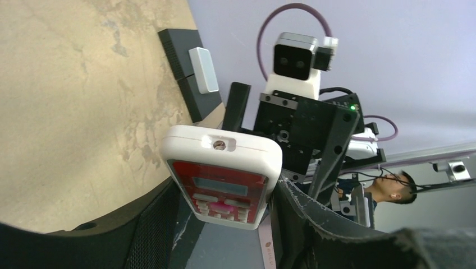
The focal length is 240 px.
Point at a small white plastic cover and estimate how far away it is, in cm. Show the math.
Pixel: (200, 56)
Edges: (198, 47), (209, 92)
Size in the image = sqrt((209 - 198)**2 + (92 - 47)**2) = 46 px
Actual size ~ 10.2 cm
Distance from the camera = focal length * actual size / size in the image = 240 * 10.2 / 46 = 53.2 cm
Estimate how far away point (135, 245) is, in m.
0.076
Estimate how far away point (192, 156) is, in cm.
9.9
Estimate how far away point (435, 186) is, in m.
0.735
